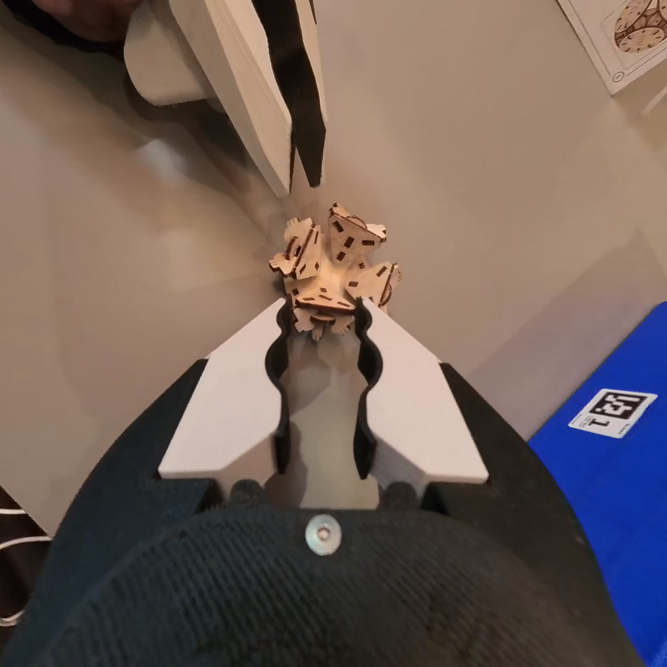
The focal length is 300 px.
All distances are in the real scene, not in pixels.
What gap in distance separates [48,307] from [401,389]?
16.6cm

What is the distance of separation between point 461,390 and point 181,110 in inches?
7.57

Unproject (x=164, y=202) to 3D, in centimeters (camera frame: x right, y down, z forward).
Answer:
(-8.9, -6.8, 15.4)

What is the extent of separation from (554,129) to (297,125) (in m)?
0.219

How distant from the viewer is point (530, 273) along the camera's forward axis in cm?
22.2

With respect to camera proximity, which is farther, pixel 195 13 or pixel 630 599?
pixel 630 599

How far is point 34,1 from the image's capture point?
0.111 meters

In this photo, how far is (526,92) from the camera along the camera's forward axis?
0.730 ft

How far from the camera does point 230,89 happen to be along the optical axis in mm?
97

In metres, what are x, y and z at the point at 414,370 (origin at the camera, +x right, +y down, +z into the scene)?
(0.024, 0.011, 0.091)

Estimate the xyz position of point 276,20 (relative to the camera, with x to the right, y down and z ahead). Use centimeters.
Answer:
(-2.3, -12.3, 11.5)

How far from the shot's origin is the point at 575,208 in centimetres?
23.4

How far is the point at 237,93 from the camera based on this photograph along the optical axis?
0.097 meters

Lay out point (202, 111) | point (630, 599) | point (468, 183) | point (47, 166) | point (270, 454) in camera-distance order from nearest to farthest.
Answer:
point (270, 454) → point (630, 599) → point (47, 166) → point (202, 111) → point (468, 183)

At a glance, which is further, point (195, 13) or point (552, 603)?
point (195, 13)

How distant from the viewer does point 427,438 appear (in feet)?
0.234

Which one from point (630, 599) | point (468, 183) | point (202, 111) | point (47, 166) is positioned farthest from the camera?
point (468, 183)

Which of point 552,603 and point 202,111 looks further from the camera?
point 202,111

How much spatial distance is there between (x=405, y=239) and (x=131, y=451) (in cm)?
17.9

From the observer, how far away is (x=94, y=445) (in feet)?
0.471

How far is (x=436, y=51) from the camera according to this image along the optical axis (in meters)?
0.201

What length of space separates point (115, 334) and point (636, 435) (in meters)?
0.281

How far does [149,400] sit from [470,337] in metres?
0.196
